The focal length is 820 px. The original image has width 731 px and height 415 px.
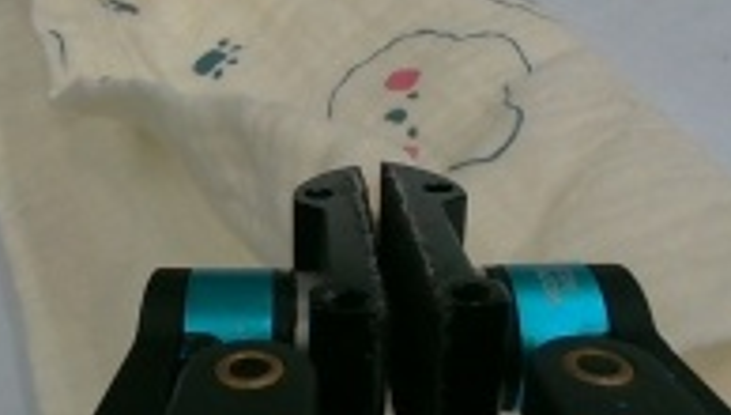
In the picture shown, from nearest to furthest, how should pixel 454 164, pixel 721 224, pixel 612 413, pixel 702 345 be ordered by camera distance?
pixel 612 413 → pixel 702 345 → pixel 721 224 → pixel 454 164

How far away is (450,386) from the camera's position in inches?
3.17

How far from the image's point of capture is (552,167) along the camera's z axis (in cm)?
18.8

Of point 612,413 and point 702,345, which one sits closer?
point 612,413

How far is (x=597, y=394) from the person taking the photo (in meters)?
0.067

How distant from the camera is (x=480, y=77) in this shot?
204mm

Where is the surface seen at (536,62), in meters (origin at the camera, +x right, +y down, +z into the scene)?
(0.041, -0.035, 0.205)

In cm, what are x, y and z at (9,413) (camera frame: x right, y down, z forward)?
(-8.2, 4.7, 18.1)

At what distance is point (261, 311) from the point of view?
83mm

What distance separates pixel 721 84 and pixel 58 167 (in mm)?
172

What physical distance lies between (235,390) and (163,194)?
0.501ft

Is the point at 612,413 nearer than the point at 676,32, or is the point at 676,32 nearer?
the point at 612,413

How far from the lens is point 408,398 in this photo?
9.0cm

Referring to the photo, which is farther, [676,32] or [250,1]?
[250,1]

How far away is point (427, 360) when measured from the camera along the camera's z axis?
0.084 metres

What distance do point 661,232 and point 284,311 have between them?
0.113m

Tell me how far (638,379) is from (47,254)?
17.3 cm

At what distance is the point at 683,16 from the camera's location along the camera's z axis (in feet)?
0.699

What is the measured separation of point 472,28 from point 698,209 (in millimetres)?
73

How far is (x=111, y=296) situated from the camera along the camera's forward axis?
19.5cm

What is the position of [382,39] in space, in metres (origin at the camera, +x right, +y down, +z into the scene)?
(0.004, -0.045, 0.219)

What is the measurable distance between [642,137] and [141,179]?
0.125 metres

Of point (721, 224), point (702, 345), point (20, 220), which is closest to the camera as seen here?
point (702, 345)
